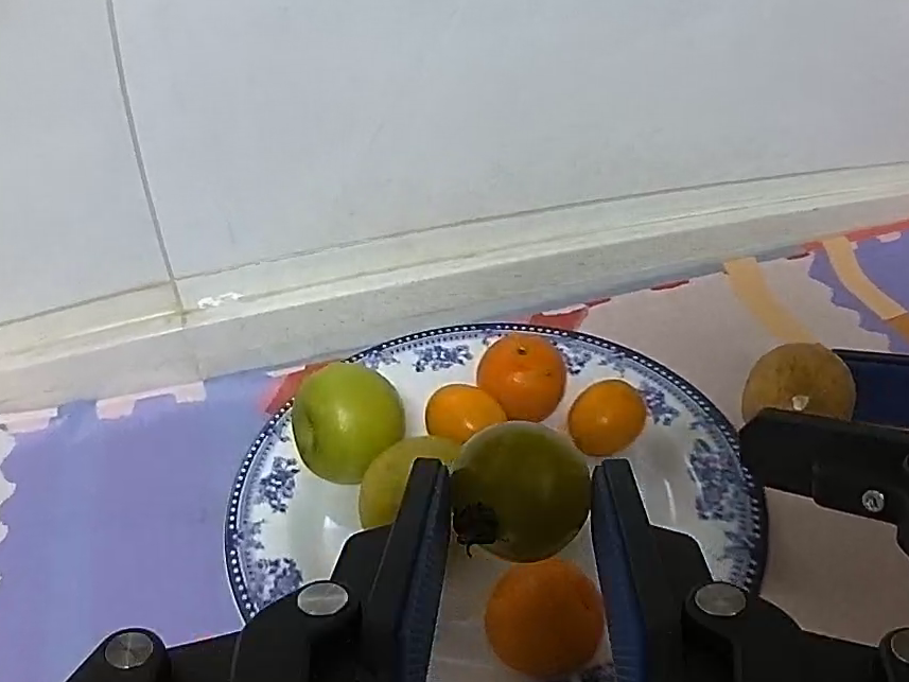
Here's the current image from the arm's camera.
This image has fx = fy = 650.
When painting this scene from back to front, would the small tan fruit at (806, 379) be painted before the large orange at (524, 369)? no
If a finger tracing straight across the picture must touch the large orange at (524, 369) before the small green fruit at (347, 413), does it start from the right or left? right
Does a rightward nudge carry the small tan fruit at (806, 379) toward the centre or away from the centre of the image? away from the centre
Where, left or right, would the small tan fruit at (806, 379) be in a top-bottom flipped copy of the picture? right
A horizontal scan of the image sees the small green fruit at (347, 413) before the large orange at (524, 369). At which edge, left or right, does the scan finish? right
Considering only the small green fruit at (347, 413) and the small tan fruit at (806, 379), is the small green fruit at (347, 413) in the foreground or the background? the background
